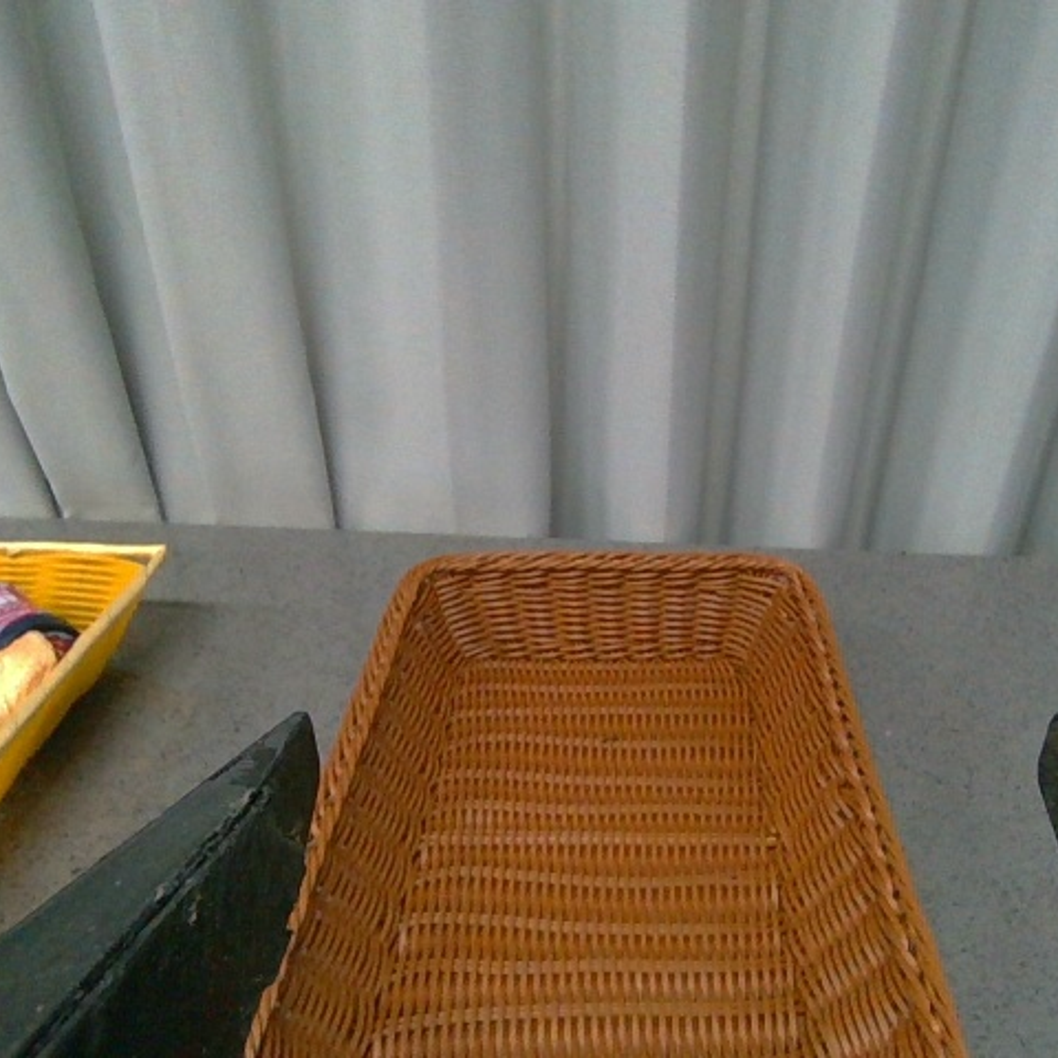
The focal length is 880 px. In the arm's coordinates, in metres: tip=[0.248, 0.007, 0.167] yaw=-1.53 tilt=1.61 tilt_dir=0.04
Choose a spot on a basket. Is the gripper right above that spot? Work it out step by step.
Basket: at (605, 836)
Spot straight below the gripper: below the image
Offset right in the image ≈ -0.007 m
Offset up in the image ≈ 0.229 m
Image right, in the arm's axes = (cos(yaw), sin(yaw)) = (cos(-1.53), sin(-1.53)) = (0.041, -0.999)
Image up, in the arm's axes = (-sin(yaw), cos(yaw)) = (0.999, 0.041)
Move = offset right × image right + offset up × image up = -0.007 × (0.041, -0.999) + 0.229 × (0.999, 0.041) = (0.228, 0.016) m
New position = tip + move = (0.248, 0.007) + (0.228, 0.016) = (0.476, 0.023) m
Distance to move = √(0.228² + 0.016²) = 0.229 m
Lined up (within 0.02 m)? 0.229 ≥ 0.02, so no
